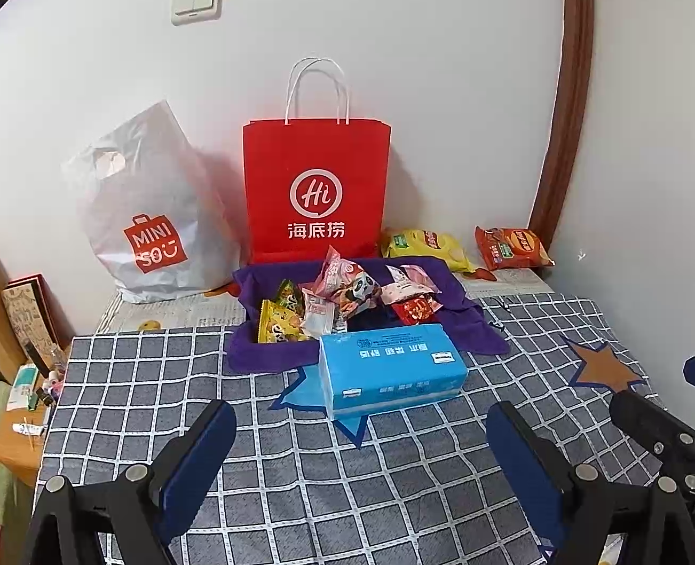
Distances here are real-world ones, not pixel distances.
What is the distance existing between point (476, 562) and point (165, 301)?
22.74 inches

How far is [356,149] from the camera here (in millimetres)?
486

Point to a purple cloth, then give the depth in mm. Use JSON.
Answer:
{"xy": [466, 311], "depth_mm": 477}

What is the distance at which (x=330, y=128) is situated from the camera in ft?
1.516

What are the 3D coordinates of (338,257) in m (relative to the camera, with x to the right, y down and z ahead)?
(-0.011, -0.032, 0.418)

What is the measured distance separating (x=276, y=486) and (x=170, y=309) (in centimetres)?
35.6

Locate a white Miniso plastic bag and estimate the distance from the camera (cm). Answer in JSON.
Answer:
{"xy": [153, 214], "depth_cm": 42.4}

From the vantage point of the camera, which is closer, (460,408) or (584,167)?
(460,408)

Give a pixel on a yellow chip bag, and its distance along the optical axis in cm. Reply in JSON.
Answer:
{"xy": [428, 246], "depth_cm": 63.9}

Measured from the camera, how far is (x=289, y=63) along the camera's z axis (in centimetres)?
47.8

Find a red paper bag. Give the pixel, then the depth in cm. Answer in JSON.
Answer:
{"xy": [316, 188], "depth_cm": 51.4}

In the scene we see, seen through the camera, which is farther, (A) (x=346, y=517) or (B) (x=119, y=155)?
(B) (x=119, y=155)

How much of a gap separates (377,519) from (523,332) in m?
0.380

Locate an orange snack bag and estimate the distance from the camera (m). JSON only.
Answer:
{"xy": [514, 248], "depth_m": 0.683}

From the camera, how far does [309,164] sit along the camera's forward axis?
490 millimetres

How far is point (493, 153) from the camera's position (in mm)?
654

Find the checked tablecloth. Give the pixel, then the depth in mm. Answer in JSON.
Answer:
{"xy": [314, 476], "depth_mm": 276}

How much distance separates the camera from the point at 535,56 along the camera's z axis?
52.5cm

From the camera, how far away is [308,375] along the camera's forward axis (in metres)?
0.394

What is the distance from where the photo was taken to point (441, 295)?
20.93 inches

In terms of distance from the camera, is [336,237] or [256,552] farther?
[336,237]

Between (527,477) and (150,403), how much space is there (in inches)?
15.78

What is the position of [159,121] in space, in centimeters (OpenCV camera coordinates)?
(-25.6, -22.5, 35.7)
